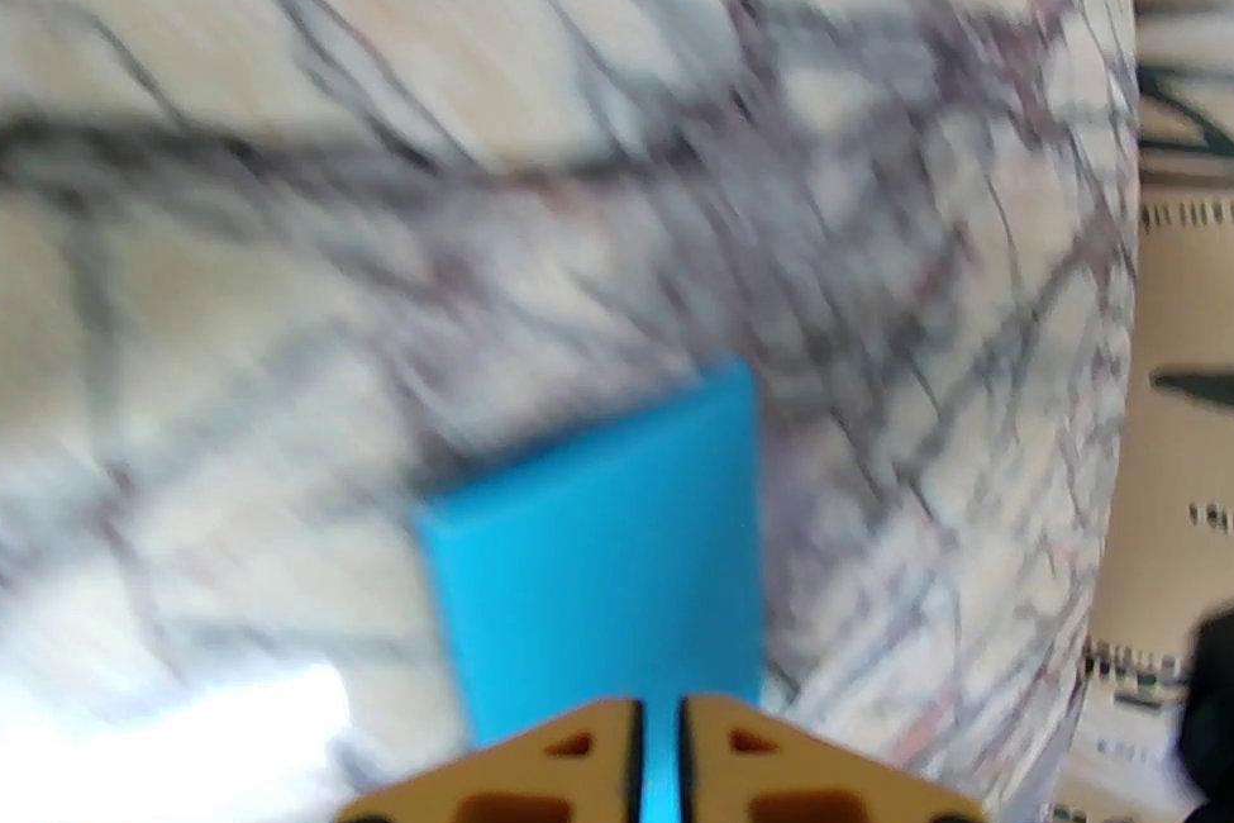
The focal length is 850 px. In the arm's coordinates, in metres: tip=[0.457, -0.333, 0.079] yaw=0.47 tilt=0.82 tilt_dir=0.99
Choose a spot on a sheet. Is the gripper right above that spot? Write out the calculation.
Sheet: pixel (600, 559)
Spot straight below the gripper: (356, 537)
Gap right in the image ≈ 0.054 m
Gap up in the image ≈ -0.016 m
Image right, in the arm's axes = (cos(yaw), sin(yaw)) = (cos(0.47), sin(0.47)) = (0.892, 0.453)
Image up, in the arm's axes = (-sin(yaw), cos(yaw)) = (-0.453, 0.892)
Move = gap right * image right + gap up * image up = 0.054 * (0.892, 0.453) + (-0.016) * (-0.453, 0.892) = (0.055, 0.010) m
Goal = tip + move = (0.457, -0.333) + (0.055, 0.010) = (0.512, -0.323) m
Length of the move = sqrt(0.055^2 + 0.010^2) = 0.056 m
Lined up (within 0.02 m)? 0.056 >= 0.02, so no
